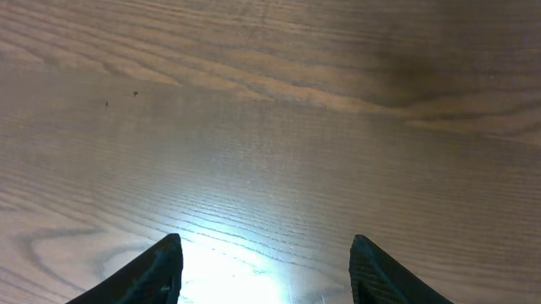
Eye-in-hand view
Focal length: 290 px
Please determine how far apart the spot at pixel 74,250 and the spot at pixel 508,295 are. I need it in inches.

18.3 inches

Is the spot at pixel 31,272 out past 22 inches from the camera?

No

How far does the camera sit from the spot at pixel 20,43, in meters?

0.353 meters

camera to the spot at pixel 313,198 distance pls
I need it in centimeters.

30.6 centimeters

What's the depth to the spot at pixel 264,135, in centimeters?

31.4 centimeters

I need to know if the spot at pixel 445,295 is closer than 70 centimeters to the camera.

Yes

